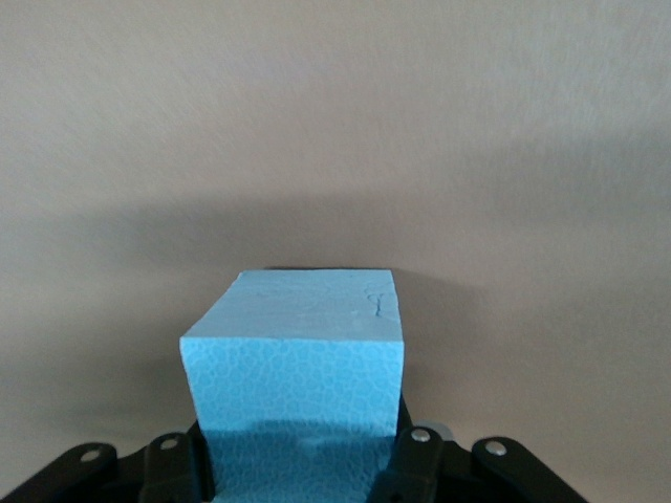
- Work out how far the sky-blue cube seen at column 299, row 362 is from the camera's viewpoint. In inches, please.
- Approx. 4.2 in.
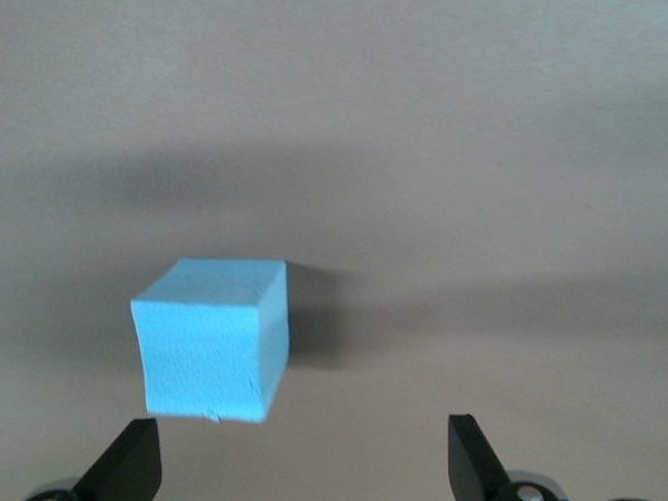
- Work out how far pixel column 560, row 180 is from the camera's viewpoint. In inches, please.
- Approx. 9.2 in.
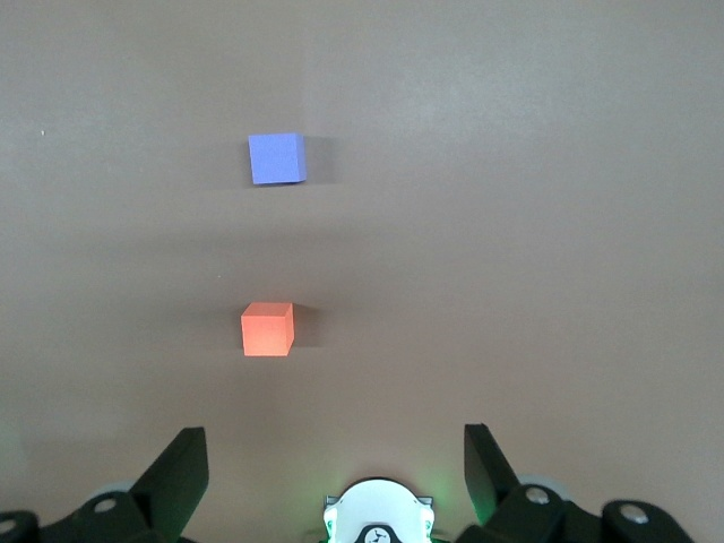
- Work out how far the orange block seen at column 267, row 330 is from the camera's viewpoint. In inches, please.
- Approx. 24.0 in.
